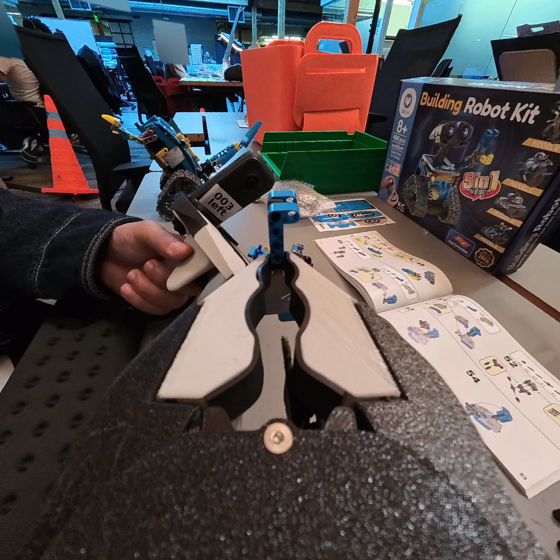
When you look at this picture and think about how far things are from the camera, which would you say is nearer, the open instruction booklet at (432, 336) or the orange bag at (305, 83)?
The open instruction booklet is nearer.
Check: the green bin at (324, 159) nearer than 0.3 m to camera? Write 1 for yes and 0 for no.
0
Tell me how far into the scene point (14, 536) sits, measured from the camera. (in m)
I'd say 0.142 m.
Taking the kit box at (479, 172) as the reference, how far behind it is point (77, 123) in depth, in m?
Point (77, 123) is farther by 0.535 m.
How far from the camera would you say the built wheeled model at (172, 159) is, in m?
I'd estimate 0.451 m.
